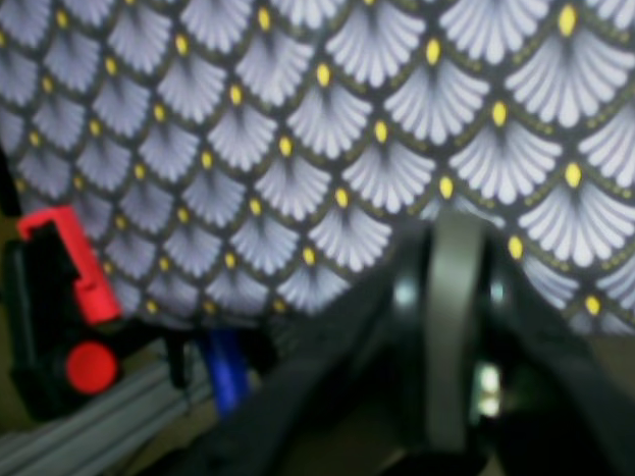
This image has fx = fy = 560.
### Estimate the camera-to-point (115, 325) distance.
Approximately 283 mm

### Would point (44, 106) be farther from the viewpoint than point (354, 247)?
Yep

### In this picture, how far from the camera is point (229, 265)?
Approximately 232 mm

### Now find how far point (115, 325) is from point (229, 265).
Approximately 84 mm

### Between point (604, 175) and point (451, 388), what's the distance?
Approximately 81 mm

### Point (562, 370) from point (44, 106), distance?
Approximately 253 mm

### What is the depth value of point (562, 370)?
Approximately 73 mm

